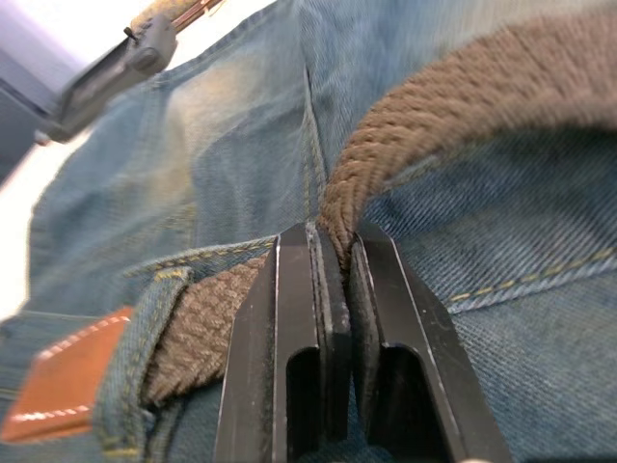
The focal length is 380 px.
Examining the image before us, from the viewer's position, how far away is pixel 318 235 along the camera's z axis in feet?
0.260

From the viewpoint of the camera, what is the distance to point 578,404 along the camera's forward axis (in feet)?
0.225

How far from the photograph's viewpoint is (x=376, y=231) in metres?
0.079

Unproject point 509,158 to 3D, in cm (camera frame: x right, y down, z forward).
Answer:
(4.9, -1.6, 8.9)

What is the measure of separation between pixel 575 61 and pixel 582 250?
3.9 cm

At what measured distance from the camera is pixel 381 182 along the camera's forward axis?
0.076m

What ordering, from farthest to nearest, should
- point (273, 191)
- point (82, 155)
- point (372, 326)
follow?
point (82, 155)
point (273, 191)
point (372, 326)

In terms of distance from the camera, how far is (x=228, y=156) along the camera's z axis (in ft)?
0.607

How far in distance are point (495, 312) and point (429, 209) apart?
1.17 inches

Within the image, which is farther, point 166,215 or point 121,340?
point 166,215

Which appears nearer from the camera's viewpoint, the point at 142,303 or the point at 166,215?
the point at 142,303

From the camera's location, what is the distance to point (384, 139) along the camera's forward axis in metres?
0.076

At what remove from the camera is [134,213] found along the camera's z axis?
213 mm

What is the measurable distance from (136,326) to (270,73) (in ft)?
0.544

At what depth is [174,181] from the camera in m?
0.208

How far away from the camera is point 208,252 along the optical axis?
14.4cm

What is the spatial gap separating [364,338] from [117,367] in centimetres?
7.2

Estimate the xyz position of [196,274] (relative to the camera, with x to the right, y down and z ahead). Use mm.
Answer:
(-38, 16, 132)

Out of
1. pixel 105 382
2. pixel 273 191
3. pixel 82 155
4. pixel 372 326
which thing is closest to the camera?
pixel 372 326

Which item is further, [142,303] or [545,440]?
[142,303]

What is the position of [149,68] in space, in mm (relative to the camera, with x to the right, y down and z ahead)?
(-175, -178, 421)

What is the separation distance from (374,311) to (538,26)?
0.061 metres
